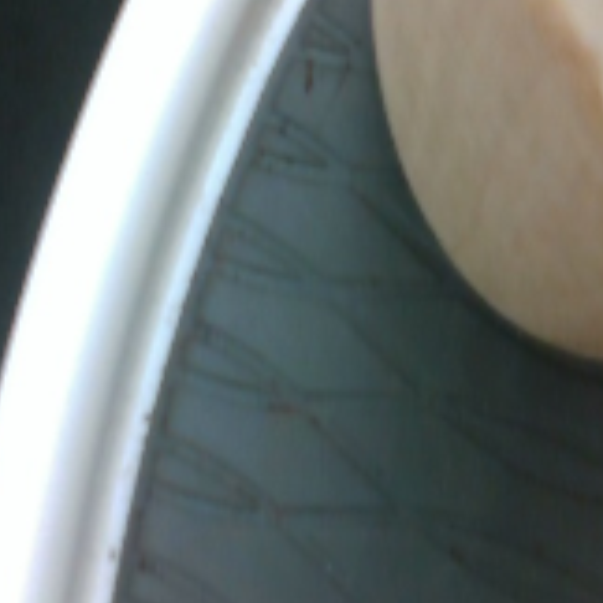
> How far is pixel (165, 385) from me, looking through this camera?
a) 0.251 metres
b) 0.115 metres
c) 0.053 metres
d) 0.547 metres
b
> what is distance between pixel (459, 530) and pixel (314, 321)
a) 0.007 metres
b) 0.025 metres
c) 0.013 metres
b
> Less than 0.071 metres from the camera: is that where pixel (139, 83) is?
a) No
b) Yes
a
